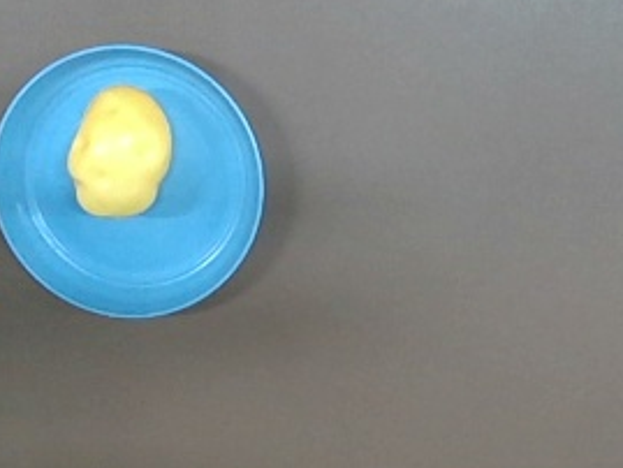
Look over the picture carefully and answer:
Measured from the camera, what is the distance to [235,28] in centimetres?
64.3

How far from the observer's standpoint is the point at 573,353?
26.23 inches

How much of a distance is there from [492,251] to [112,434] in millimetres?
326

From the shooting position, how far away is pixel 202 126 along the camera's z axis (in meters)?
0.65

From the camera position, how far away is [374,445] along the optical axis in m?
0.70

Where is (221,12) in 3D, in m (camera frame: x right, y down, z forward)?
(-0.064, -0.159, 0.642)

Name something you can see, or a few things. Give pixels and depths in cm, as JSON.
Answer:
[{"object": "blue plate", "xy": [207, 221], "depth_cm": 66.8}]

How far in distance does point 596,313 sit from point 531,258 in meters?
0.07

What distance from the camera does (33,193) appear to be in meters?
0.68

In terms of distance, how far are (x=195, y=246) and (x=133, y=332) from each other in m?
0.09

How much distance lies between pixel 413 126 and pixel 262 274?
0.16m

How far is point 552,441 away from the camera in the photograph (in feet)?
2.23

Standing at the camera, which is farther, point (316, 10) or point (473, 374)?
point (473, 374)

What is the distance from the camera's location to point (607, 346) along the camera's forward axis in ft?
2.17

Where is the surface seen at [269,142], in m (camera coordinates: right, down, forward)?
(-0.029, -0.067, 0.657)

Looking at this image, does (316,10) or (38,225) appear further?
(38,225)

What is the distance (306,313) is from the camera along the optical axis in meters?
0.68
